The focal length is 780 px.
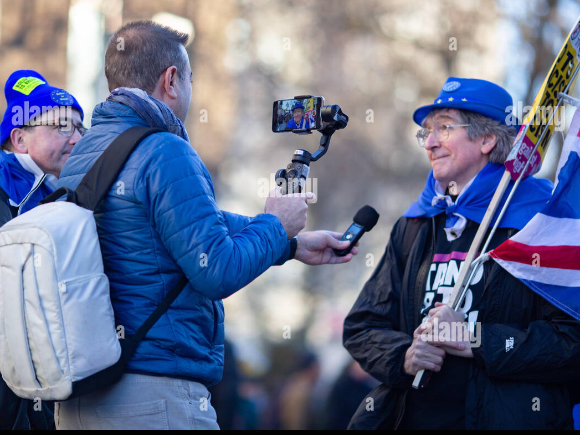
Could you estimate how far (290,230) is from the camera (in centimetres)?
284

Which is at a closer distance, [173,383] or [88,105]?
[173,383]

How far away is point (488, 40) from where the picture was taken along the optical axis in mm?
10984

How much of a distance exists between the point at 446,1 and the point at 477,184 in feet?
28.0

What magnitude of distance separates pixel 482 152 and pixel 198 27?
9.73 m

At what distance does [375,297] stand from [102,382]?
1.62m

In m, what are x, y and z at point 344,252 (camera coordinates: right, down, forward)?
(0.22, 0.14, 3.16)

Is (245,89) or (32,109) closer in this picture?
(32,109)

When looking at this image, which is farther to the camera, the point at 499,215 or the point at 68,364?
the point at 499,215

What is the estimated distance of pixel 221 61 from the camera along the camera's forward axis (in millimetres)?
12541

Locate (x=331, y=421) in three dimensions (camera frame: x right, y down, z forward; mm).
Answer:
(381, 1875, 7122)

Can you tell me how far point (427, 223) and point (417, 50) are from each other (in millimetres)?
8325

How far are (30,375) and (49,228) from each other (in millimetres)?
455

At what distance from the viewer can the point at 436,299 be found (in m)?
3.42

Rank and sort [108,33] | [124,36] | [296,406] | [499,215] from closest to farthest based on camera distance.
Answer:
[124,36] → [499,215] → [296,406] → [108,33]

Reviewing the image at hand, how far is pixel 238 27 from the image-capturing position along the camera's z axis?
40.9 feet

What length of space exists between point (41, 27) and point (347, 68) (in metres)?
4.69

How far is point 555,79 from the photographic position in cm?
339

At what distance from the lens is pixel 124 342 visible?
2455mm

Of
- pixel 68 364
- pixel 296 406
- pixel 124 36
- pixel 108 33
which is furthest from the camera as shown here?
pixel 108 33

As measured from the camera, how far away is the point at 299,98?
2994mm

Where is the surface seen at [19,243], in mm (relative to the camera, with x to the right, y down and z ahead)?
(-816, 79, 2338)

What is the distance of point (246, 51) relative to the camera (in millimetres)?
12519
